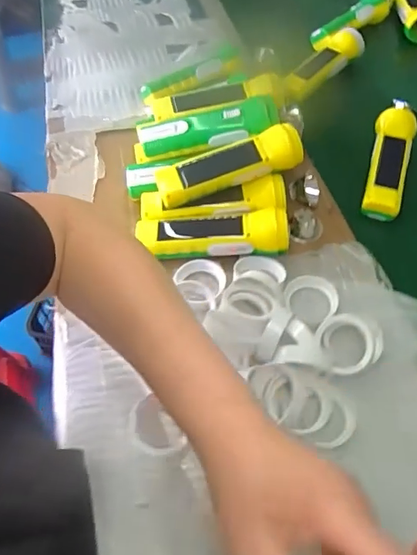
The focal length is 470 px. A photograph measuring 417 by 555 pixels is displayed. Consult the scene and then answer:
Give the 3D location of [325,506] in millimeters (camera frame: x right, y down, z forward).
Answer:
(56, 108, 234)

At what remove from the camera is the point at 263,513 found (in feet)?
0.803

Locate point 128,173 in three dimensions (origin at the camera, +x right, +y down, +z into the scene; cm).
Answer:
(-9.5, -12.6, 54.6)

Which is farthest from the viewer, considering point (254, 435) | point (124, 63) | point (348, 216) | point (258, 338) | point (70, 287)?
point (124, 63)

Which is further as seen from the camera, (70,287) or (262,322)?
(262,322)

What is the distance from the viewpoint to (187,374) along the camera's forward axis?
0.962ft

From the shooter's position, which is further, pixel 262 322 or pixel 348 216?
pixel 348 216

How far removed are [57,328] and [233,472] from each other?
270 mm

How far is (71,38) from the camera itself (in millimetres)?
754

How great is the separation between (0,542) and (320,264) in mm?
380

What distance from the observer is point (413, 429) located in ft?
1.392

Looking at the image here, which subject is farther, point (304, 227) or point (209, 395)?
point (304, 227)

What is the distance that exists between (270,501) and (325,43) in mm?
714

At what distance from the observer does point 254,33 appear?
51.18 inches

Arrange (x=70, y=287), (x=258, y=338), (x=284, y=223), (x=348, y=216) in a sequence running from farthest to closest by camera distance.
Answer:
(x=348, y=216), (x=284, y=223), (x=258, y=338), (x=70, y=287)

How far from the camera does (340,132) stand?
1.005 metres

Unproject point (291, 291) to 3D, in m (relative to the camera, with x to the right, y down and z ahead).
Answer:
(0.083, 0.012, 0.473)

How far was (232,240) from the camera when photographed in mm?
489

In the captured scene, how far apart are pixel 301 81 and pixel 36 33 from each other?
5.137ft

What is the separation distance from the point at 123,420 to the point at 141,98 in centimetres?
45.3

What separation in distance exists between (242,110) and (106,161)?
0.192 meters

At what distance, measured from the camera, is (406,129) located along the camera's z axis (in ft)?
1.939

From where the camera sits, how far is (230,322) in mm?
422
